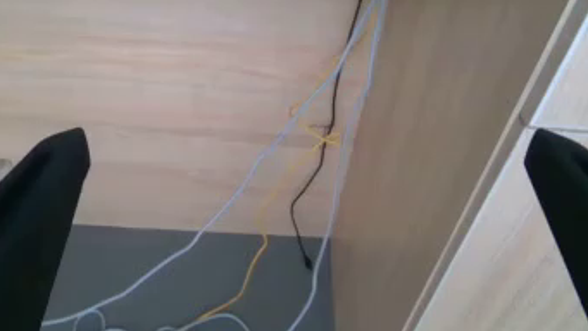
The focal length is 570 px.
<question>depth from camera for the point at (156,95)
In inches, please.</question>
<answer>About 43.1 in from the camera.</answer>
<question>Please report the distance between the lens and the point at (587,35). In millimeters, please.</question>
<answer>Close to 405 mm.</answer>
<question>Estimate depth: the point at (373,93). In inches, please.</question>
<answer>That's 39.7 in.</answer>
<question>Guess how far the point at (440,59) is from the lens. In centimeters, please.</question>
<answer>The camera is 67.9 cm from the point at (440,59).</answer>
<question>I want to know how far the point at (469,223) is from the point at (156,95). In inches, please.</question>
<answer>Around 27.7 in, point to point.</answer>
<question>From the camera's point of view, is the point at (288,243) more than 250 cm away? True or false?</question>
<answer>False.</answer>
